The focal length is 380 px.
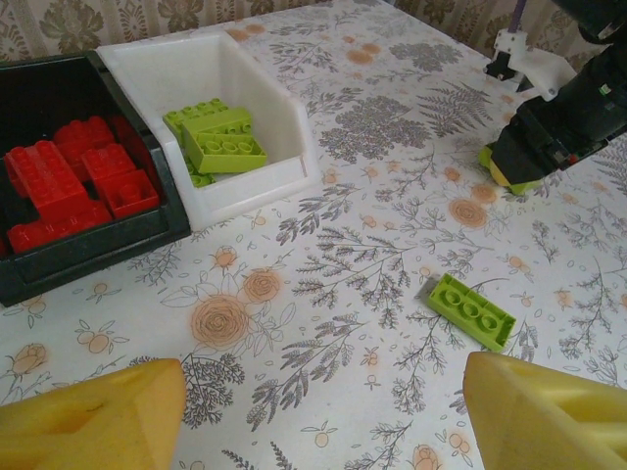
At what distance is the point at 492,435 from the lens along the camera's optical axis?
80mm

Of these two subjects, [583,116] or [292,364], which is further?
[583,116]

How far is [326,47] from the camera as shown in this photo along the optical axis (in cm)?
55.7

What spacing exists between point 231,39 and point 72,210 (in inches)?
8.58

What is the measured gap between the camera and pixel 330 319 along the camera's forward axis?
0.28 m

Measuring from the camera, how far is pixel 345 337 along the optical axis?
27.7 centimetres

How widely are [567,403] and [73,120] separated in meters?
0.40

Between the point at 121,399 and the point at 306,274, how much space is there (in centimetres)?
23.7

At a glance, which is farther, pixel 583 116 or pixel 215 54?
pixel 215 54

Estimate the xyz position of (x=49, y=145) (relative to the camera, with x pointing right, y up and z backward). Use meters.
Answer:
(-0.198, 0.067, -0.280)

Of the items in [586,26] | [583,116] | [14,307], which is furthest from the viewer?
[583,116]

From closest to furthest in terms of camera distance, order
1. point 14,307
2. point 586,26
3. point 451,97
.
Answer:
point 14,307, point 586,26, point 451,97

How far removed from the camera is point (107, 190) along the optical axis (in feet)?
0.90

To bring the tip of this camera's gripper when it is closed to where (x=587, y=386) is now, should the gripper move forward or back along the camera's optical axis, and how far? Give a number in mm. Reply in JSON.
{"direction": "back", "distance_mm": 23}

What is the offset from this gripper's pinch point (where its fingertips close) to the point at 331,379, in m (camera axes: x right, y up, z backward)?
(0.008, -0.063, -0.163)

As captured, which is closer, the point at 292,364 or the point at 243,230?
the point at 292,364

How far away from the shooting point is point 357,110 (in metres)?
0.47

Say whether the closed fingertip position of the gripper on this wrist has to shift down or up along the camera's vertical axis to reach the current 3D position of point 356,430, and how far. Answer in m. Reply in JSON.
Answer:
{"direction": "down", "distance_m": 0.088}

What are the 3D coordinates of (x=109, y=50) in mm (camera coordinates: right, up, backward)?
(-176, 157, -320)

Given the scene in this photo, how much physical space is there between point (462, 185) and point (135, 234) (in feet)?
1.05

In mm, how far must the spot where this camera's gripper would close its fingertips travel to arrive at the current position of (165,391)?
37

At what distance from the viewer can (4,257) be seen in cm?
22.5

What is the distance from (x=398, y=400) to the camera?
0.835 feet

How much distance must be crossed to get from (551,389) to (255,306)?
0.23 m

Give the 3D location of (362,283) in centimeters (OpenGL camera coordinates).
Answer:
(3.7, -3.9, -30.9)

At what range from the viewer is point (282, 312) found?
282 millimetres

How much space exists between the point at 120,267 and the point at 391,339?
0.686 ft
